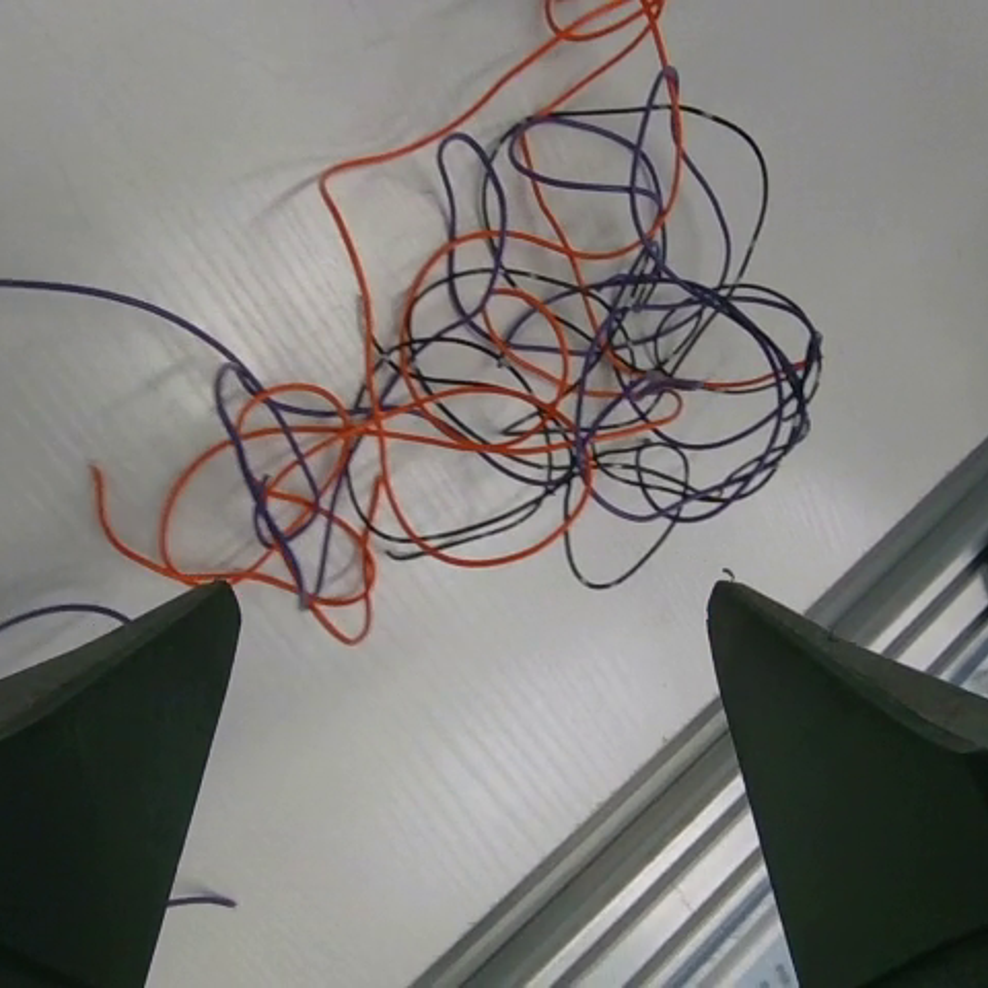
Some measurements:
Query: Ignoring left-right and up-down, how far ahead of the fingers along the approach axis is the aluminium rail seen at x=968, y=515?
a) 0.103 m b) 0.242 m c) 0.158 m
Result: c
Query: Which way is the aluminium rail seen at x=968, y=515 from the fingertips, left or right, and how far?
a) 0.252 m left b) 0.252 m right
Result: b
